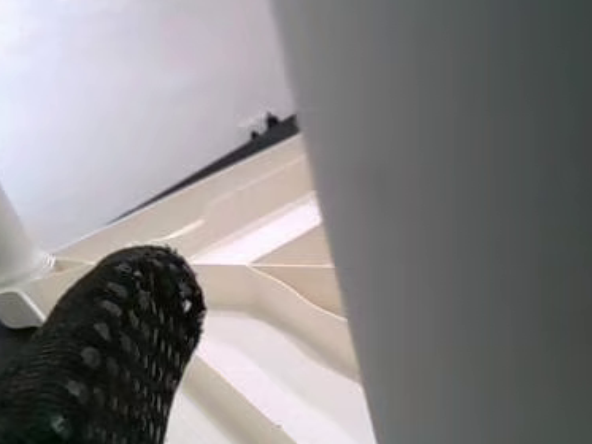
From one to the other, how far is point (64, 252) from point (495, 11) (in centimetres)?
42.6

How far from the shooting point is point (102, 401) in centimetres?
6.9

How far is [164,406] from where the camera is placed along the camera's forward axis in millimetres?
84

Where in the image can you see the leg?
(575, 225)

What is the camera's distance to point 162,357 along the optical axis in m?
0.08

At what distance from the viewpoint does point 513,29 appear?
0.208 feet

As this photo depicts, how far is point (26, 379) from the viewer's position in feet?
0.22

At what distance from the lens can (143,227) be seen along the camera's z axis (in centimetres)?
44.8

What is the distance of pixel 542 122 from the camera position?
0.07 meters

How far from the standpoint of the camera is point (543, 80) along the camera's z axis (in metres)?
0.06

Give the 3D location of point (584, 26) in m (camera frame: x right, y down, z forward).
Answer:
(0.028, -0.019, 0.060)

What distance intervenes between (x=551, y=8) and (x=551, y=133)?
0.01 meters

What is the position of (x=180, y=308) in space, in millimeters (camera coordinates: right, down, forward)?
(-16, 12, 91)

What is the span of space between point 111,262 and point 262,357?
0.21 metres
